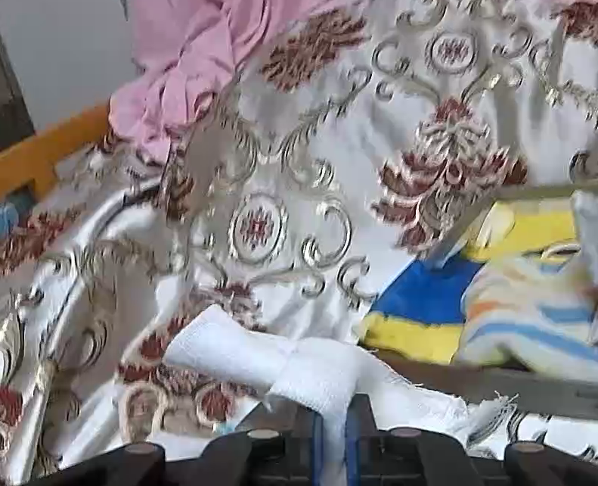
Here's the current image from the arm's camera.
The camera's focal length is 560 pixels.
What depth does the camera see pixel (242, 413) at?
15.2 in
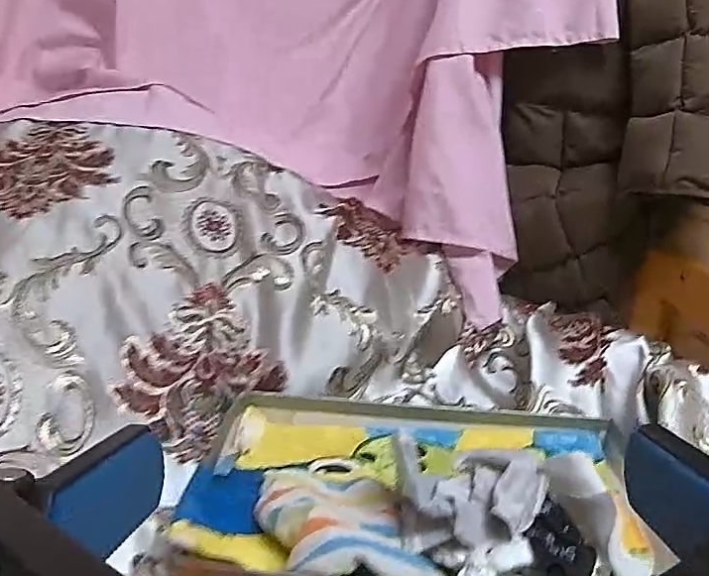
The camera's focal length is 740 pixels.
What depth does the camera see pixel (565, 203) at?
34.2 in
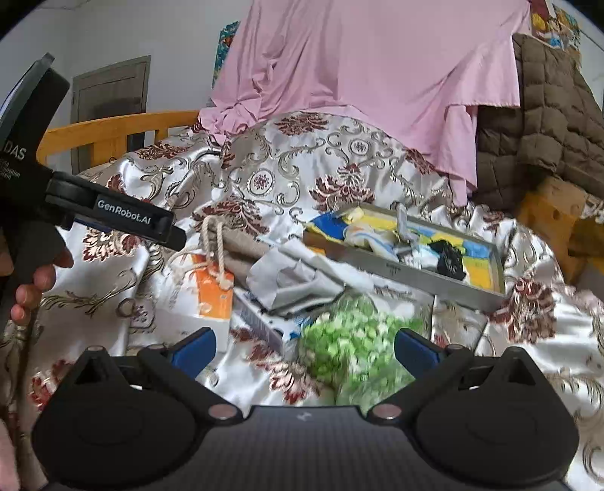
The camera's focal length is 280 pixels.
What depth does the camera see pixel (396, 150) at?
27.8 in
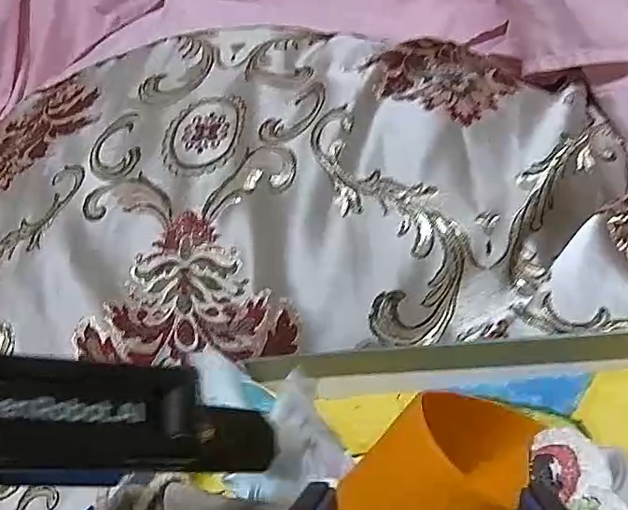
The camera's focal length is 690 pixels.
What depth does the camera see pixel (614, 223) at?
15.1 in
